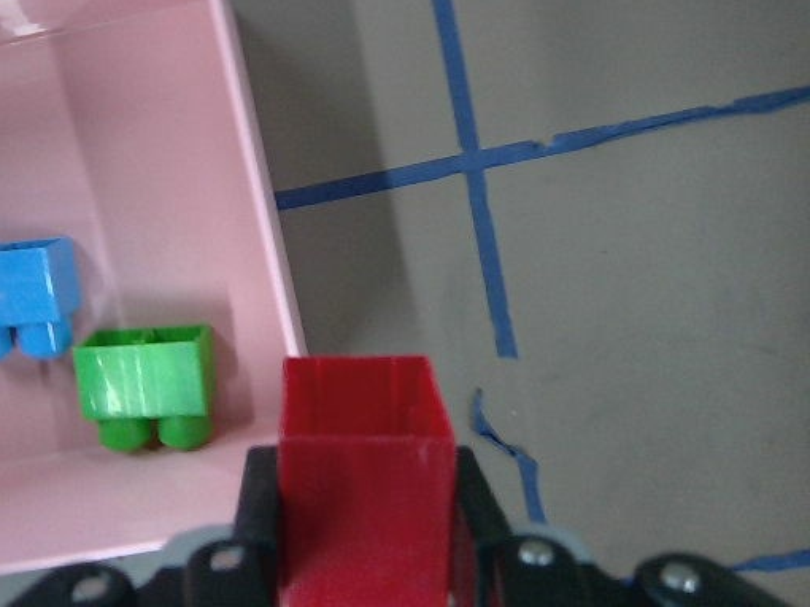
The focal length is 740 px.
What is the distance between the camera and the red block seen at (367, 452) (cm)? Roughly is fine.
13 cm
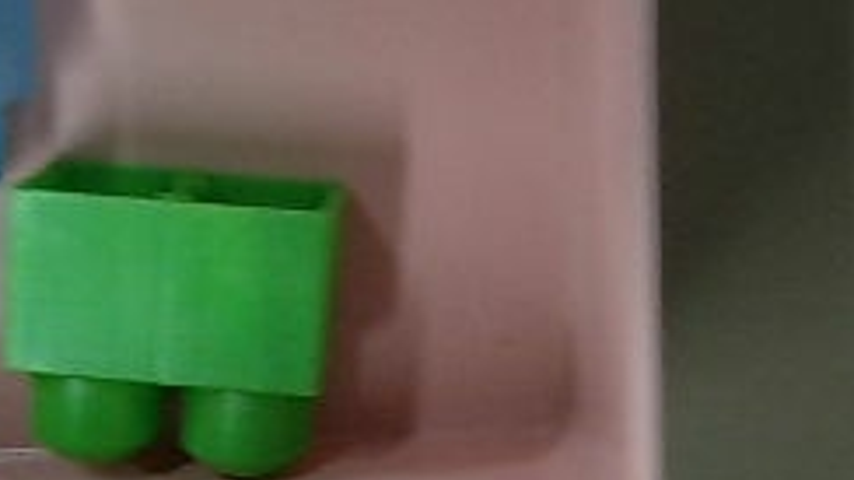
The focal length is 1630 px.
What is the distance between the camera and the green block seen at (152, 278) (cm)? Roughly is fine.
32 cm
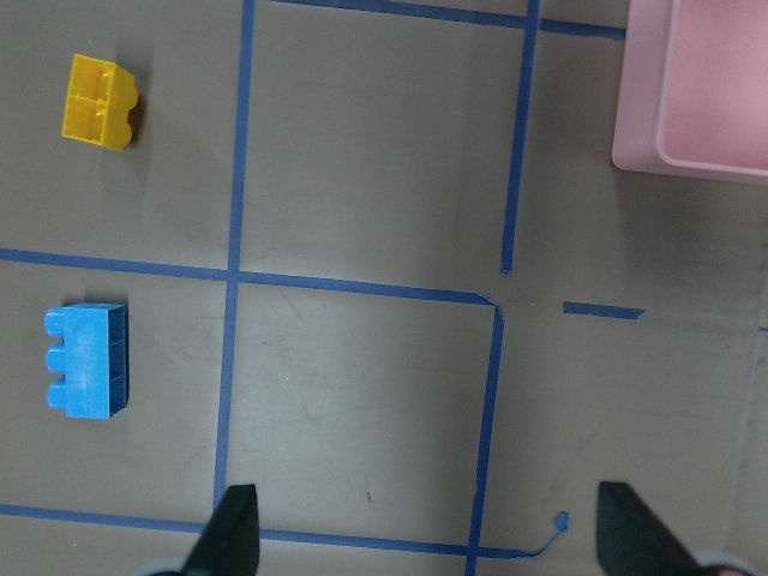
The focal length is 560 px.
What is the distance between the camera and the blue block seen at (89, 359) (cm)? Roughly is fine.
46 cm
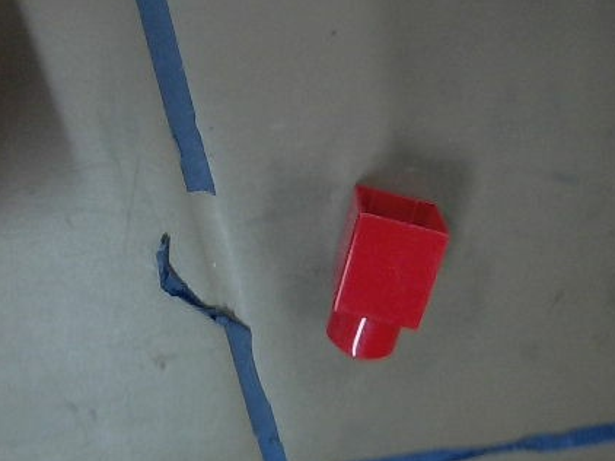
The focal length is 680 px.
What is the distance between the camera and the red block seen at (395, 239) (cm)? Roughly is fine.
22 cm
